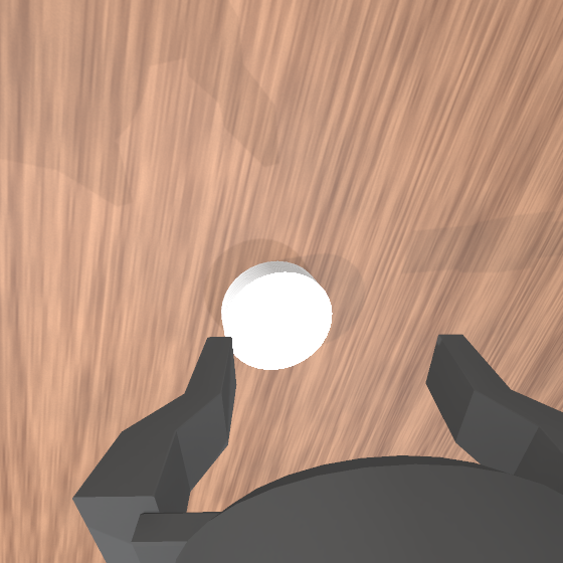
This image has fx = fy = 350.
Measured against the cap and the surface at (243, 444), the gripper tips sit closer to the cap.
In the photo, the surface at (265, 63) is found to the left of the gripper.
The off-center distance of the surface at (111, 402) from the gripper centerline is 4.6 inches to the left.
The gripper's remaining advance to be level with the surface at (265, 63) is 3.4 inches.
The forward offset of the surface at (111, 402) from the gripper's fingertips along the tool axis is 1.9 inches.
